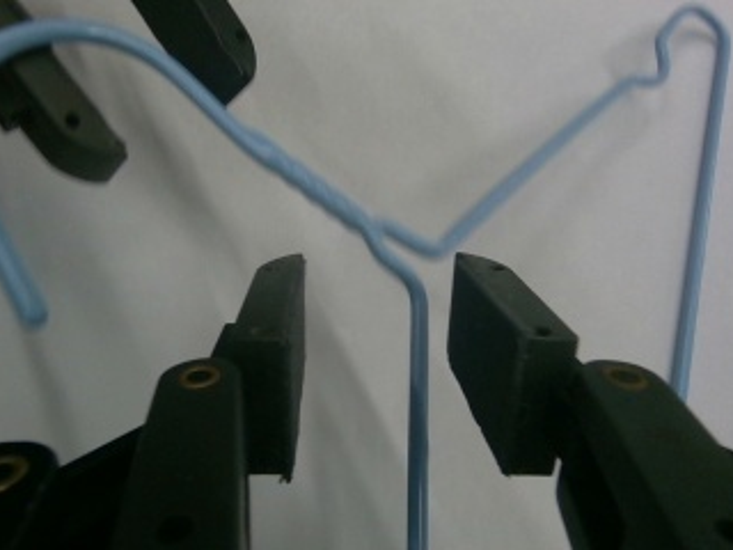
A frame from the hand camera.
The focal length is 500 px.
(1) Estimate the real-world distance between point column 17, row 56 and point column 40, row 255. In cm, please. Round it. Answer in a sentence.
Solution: The straight-line distance between point column 17, row 56 and point column 40, row 255 is 9 centimetres.
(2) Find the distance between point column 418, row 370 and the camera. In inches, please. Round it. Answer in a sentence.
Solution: Seen from the camera, point column 418, row 370 lies at a depth of 6 inches.
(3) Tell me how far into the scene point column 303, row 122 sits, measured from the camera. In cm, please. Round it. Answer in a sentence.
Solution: The estimated depth of point column 303, row 122 from the camera is 20 centimetres.
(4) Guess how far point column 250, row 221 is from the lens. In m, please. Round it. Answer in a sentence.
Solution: Measured from the camera, point column 250, row 221 is 0.18 metres away.
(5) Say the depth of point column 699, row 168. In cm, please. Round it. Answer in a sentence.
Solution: The camera sees point column 699, row 168 at a depth of 21 centimetres.
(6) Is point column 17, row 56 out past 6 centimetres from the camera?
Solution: yes
